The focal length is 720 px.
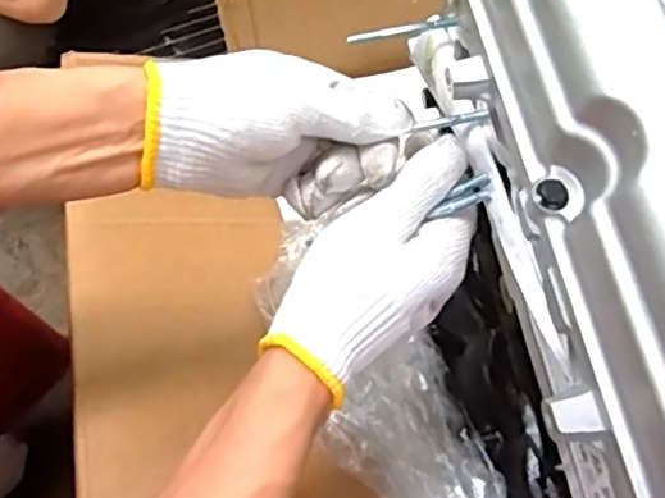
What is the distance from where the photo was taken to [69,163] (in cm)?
36.3

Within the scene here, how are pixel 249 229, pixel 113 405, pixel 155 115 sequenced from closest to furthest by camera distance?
pixel 155 115, pixel 113 405, pixel 249 229

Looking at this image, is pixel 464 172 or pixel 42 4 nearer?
pixel 464 172

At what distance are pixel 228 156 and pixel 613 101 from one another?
0.618 feet

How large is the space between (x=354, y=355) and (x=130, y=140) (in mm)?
159

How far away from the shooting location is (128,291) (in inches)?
22.32

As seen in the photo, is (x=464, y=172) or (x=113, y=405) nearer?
(x=464, y=172)

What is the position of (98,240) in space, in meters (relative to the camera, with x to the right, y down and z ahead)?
(-0.194, -0.009, 0.593)

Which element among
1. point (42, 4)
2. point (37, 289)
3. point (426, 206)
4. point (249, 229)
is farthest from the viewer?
point (37, 289)

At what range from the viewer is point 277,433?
14.02 inches

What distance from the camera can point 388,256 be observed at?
14.82 inches

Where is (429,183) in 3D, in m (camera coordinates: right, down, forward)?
(0.053, -0.037, 0.394)

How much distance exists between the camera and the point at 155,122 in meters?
0.361

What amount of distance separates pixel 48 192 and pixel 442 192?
0.210 meters

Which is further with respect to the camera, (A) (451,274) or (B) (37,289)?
(B) (37,289)

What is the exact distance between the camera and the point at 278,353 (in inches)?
14.63

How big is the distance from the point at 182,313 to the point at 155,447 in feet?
0.370

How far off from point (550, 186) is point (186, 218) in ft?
1.322

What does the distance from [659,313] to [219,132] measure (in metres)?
0.214

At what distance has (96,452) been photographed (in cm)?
47.6

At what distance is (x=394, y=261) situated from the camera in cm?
37.6

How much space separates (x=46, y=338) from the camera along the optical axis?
2.151 ft

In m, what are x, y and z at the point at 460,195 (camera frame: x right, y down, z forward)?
(0.071, -0.031, 0.401)
